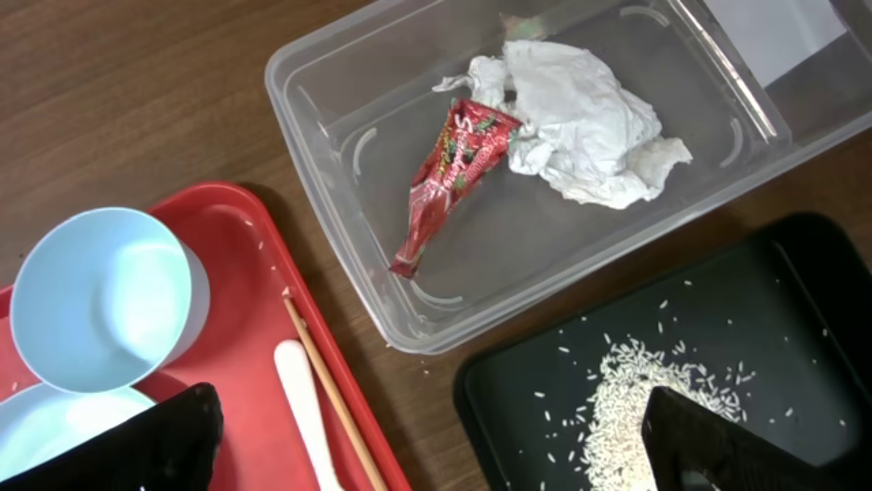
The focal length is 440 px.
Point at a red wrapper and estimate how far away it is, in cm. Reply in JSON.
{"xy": [470, 149], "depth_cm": 31.6}
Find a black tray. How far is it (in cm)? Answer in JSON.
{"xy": [782, 288], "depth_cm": 31.0}
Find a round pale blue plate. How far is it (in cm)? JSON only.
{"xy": [52, 418], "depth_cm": 31.2}
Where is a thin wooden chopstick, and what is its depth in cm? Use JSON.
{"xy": [331, 389], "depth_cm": 30.2}
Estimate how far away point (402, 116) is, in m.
0.340
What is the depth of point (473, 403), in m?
0.304
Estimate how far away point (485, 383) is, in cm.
30.6
